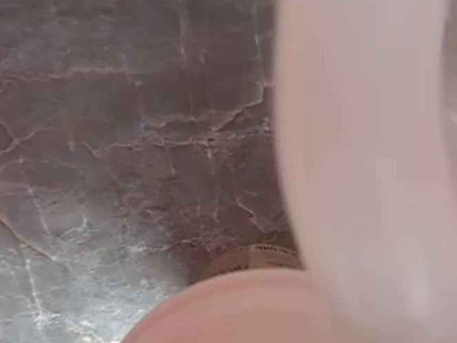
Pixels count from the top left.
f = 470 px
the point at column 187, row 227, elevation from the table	0 mm
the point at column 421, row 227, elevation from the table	105 mm
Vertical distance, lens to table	142 mm
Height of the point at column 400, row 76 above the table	105 mm
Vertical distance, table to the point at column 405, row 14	105 mm
